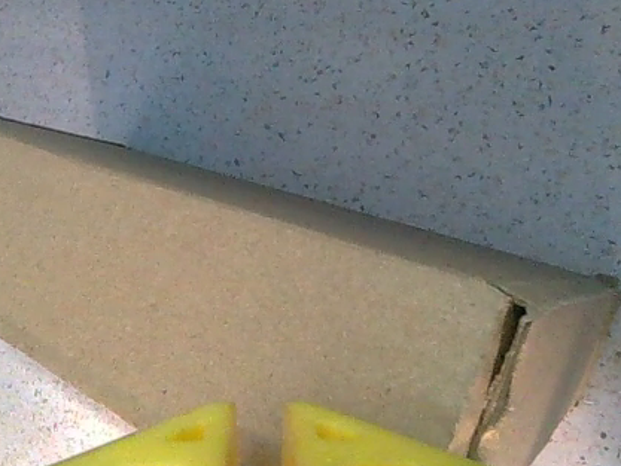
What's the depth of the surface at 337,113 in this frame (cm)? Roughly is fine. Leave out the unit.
30
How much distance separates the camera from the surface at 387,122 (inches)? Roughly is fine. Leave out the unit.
11
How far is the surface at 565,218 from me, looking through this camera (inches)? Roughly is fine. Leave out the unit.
10
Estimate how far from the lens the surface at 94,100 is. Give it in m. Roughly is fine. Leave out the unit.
0.39
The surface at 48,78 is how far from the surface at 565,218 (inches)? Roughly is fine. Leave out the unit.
14
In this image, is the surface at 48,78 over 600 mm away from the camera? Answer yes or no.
no
